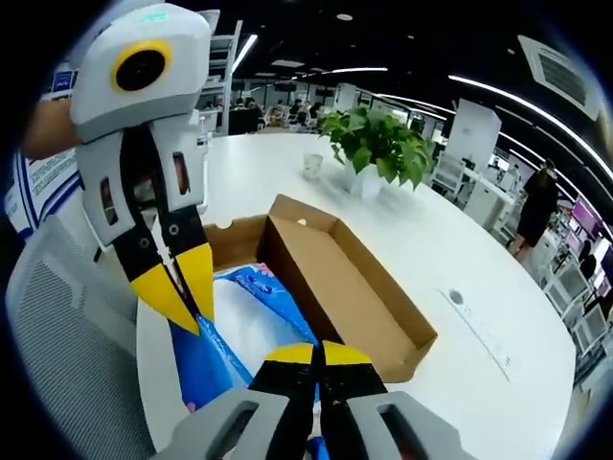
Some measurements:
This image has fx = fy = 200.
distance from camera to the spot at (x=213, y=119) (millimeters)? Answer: The camera is 1577 millimeters from the spot at (x=213, y=119).
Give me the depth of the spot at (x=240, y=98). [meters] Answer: 4.26 meters.
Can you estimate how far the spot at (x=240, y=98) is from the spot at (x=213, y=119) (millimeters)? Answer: ~4034 millimeters
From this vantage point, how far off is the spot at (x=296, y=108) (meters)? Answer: Approximately 4.98 meters.
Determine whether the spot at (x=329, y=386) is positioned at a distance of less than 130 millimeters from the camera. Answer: yes
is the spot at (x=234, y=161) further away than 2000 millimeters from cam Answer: no
